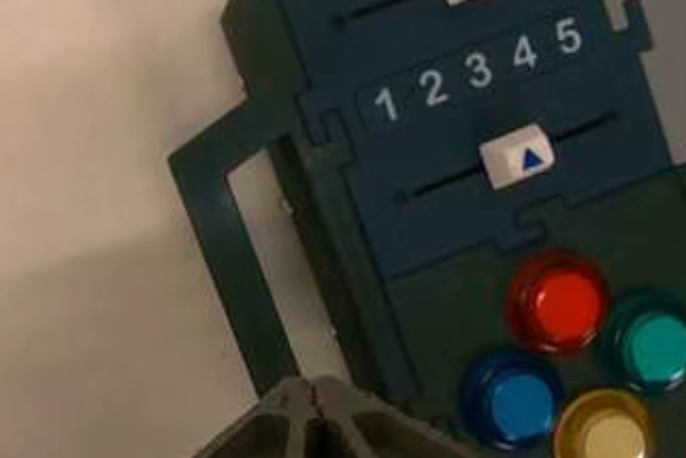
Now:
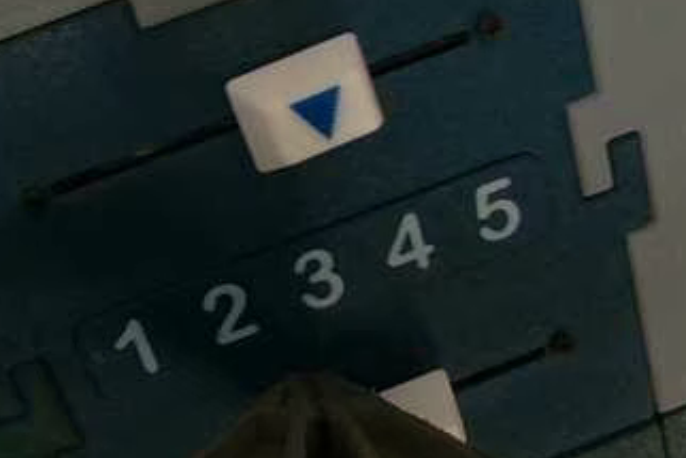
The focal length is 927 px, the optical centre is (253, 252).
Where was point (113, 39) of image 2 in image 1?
out of view
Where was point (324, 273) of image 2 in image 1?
[481, 67]
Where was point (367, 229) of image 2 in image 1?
[502, 42]
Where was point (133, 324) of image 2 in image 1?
[384, 91]
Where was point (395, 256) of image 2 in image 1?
[517, 59]
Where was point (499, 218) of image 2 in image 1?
[570, 40]
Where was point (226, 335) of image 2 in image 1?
[432, 100]
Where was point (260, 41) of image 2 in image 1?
out of view
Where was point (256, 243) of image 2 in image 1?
[447, 48]
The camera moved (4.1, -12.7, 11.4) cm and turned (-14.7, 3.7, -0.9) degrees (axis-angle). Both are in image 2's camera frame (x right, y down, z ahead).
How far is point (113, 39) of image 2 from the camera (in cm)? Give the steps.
In image 1: out of view, so can't triangulate
Estimated depth ≈ 12.7 cm
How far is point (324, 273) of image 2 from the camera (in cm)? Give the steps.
In image 1: (481, 67)
Lens distortion: small
With the camera's turn undone = (481, 67) rotated by (14.7, -3.7, 0.9) degrees = (441, -191)
Parallax in y = -191 − 273 = -464 px
Pixels from centre = -191 − 252 = -443 px
Depth = (focal length × move down − pixels from centre × move ahead) / parallax = (927 × (-12.7) − (-443) × 11.4) / (-464) = (-11772.9 − (-5050.2)) / (-464) = -6722.7 / (-464) = 14.5 cm
